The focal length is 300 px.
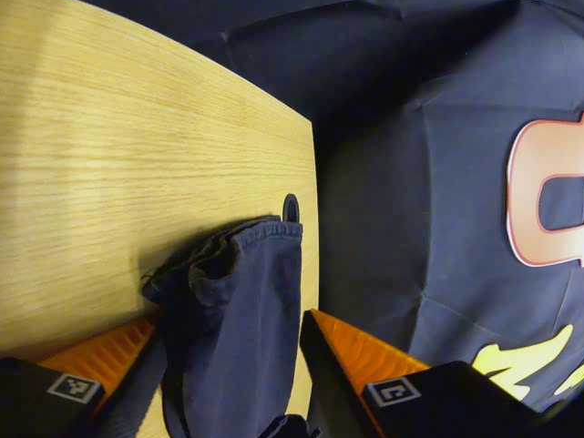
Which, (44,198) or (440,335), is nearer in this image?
(44,198)

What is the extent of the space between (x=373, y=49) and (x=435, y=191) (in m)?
0.286

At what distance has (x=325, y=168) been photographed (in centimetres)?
47.5

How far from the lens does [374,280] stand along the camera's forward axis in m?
0.470

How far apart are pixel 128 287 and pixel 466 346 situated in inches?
22.71

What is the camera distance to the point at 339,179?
46.9 centimetres

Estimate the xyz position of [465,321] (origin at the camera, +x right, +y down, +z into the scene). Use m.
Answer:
(0.320, 0.213, 0.431)

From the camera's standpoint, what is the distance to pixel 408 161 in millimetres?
425

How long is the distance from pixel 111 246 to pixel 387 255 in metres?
0.423

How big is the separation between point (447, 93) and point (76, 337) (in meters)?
0.537

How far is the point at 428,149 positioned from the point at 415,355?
41.2 cm

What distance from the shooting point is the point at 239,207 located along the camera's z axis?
223mm

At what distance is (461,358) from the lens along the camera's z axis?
0.437 metres

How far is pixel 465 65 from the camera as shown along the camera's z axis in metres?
0.359

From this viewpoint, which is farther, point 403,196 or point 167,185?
point 403,196

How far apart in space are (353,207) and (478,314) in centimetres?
33.1

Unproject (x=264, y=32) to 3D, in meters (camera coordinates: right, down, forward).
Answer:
(-0.036, -0.389, 0.434)

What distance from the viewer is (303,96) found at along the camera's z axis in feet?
1.538

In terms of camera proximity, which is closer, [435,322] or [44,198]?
[44,198]

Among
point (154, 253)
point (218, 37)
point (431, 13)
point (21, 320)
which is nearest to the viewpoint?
point (21, 320)

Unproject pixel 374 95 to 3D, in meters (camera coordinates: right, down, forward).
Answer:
(0.144, -0.226, 0.428)

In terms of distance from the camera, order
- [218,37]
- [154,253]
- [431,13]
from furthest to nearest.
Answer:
[218,37]
[431,13]
[154,253]

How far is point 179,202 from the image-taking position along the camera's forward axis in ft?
0.515
